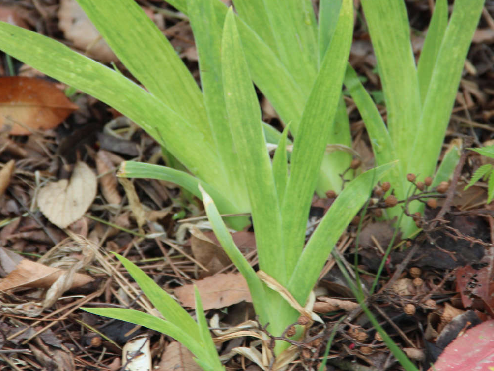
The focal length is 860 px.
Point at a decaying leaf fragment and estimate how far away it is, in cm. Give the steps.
Position in the image: (68, 196)
Edge pixels: (46, 217), (93, 171)
Apparent size = √((93 - 46)² + (217 - 171)²) = 66 px
Physical size ≈ 4.3 cm
Distance from the camera = focal length · physical size / apparent size = 860 · 4.3 / 66 = 56.0 cm
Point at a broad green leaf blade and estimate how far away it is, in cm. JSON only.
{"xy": [314, 135], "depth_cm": 45.2}
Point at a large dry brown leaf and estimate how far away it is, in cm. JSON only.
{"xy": [9, 105], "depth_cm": 60.6}
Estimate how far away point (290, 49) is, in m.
0.53
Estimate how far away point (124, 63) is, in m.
0.51
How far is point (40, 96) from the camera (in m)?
0.60
